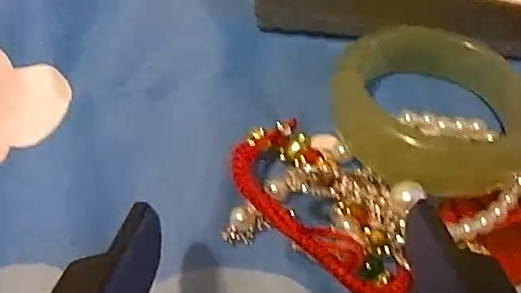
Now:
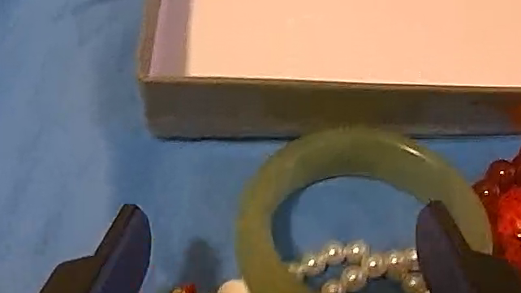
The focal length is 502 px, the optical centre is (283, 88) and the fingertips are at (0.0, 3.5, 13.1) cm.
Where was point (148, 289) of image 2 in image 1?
[250, 132]
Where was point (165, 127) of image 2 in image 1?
[272, 18]
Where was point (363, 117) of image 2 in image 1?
[437, 23]
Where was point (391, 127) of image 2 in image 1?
[459, 35]
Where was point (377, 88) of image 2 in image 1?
out of view
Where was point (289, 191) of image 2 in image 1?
[371, 74]
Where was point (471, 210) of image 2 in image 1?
out of view
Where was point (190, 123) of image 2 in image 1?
[293, 16]
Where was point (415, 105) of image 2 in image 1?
[481, 20]
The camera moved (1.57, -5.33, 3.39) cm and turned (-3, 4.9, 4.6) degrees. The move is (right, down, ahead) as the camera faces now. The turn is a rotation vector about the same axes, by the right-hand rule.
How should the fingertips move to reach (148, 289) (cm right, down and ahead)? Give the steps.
Match in image 1: (250, 132)
Lens distortion: too large to triangulate
Depth by eye ≈ 14.1 cm
Right of the camera ≈ -4.2 cm
Down from the camera ≈ 6.1 cm
From the fingertips = (right, down, depth) - fingertips = (-4.2, 6.1, 14.1) - (0.0, 3.5, 13.1) = (-4.2, 2.6, 1.0) cm
Would the fingertips close on that exact spot? no
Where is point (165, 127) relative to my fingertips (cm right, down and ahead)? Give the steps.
Match in image 1: (272, 18)
Lens distortion: small
With the camera's turn undone = (272, 18) rotated by (3, -4.9, -4.6) degrees = (222, -7)
Parallax in y = -7 - 127 = -134 px
Pixels from centre = -7 - 88 = -95 px
Depth = (focal length * move down - pixels from centre * move ahead) / parallax = (502 * (-5.33) - (-95) * 3.39) / (-134) = (-2675.66 - (-322.05)) / (-134) = -2353.61 / (-134) = 17.6 cm
Right of the camera = (x - centre x) * depth / focal length = (165 - 283) * 17.6 / 502 = -4.1 cm
Down from the camera = (y - centre y) * depth / focal length = (127 - 88) * 17.6 / 502 = 1.4 cm
From the fingertips = (right, down, depth) - fingertips = (-4.1, 1.4, 17.6) - (0.0, 3.5, 13.1) = (-4.1, -2.1, 4.5) cm
Would the fingertips close on that exact spot? no
